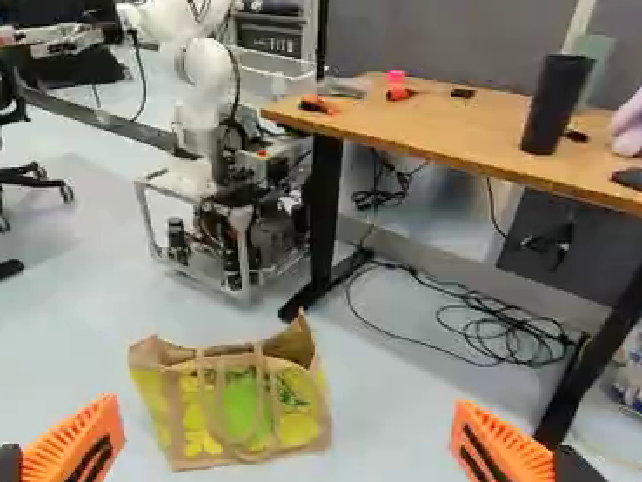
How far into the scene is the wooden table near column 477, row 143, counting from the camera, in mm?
Looks like 1040 mm.
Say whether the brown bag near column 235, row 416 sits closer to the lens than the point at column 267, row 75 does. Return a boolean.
True
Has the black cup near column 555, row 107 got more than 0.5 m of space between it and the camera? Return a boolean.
True
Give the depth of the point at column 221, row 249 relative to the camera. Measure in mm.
Maybe 1559 mm.
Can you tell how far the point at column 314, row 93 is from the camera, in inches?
Roughly 57.6 in.
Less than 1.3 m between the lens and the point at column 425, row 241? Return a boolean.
False
